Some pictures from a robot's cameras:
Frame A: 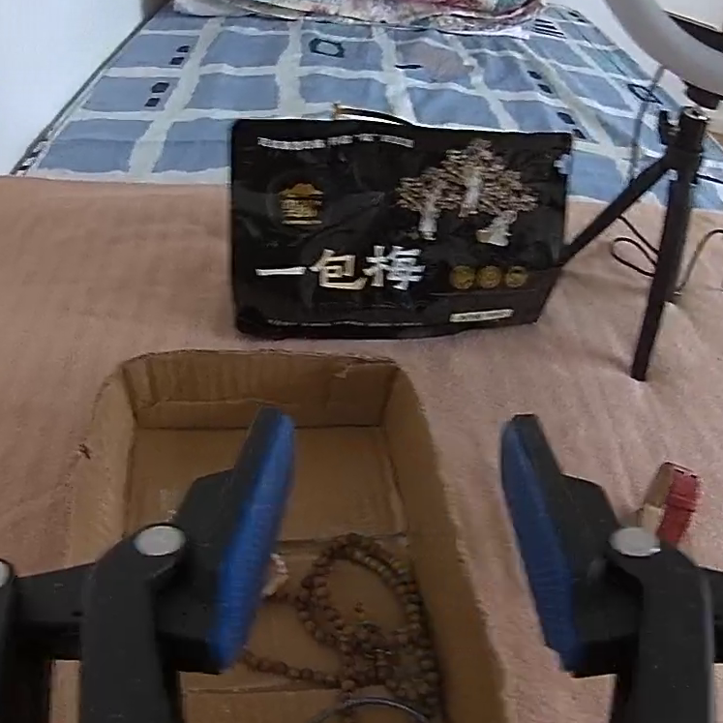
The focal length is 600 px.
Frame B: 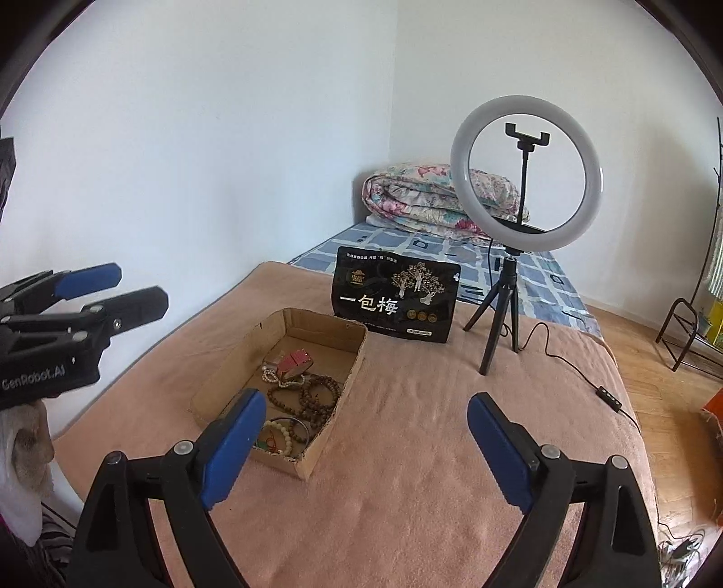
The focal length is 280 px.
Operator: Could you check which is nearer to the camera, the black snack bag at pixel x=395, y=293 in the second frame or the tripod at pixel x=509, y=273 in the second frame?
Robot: tripod
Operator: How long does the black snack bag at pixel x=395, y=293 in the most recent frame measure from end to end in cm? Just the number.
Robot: 23.8
